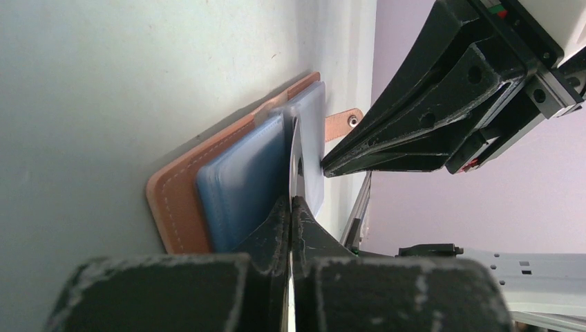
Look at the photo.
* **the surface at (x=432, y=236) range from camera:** 70.0cm
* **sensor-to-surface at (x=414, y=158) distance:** 20.2cm
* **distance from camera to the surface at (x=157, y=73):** 8.1cm
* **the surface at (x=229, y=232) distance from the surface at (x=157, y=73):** 5.8cm
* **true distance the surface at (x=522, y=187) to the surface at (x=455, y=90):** 60.5cm
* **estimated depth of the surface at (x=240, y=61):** 12.0cm
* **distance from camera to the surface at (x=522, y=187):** 59.7cm
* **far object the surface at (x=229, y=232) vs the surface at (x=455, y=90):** The surface at (x=455, y=90)
